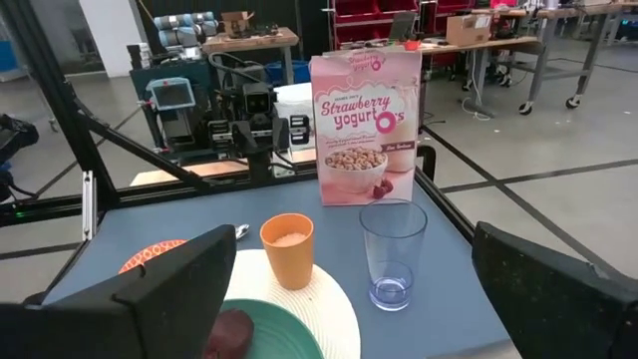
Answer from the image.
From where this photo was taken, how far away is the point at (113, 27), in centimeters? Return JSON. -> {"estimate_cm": 449.5}
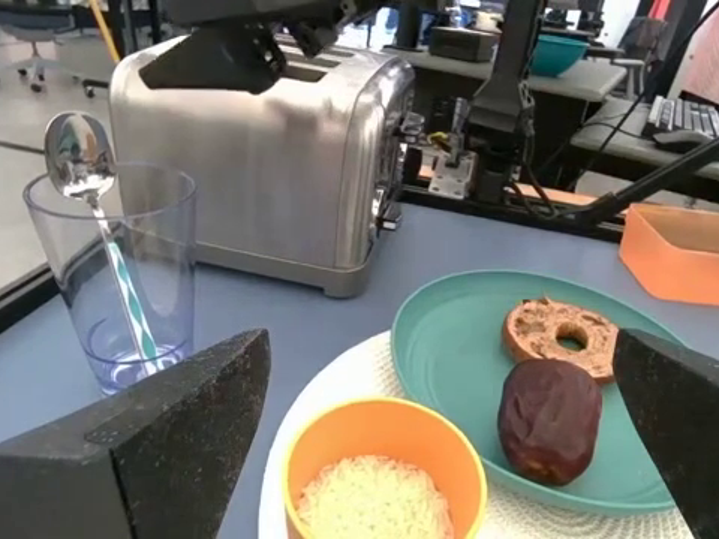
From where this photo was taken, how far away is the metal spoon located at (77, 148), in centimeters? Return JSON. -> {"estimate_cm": 28.5}
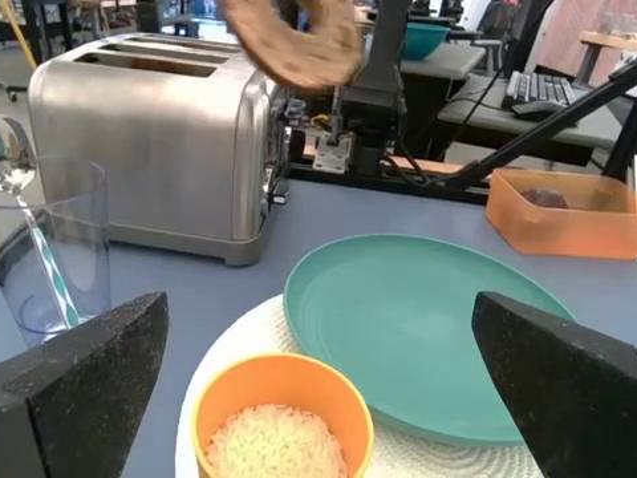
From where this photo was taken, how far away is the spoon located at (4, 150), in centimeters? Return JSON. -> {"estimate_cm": 26.0}
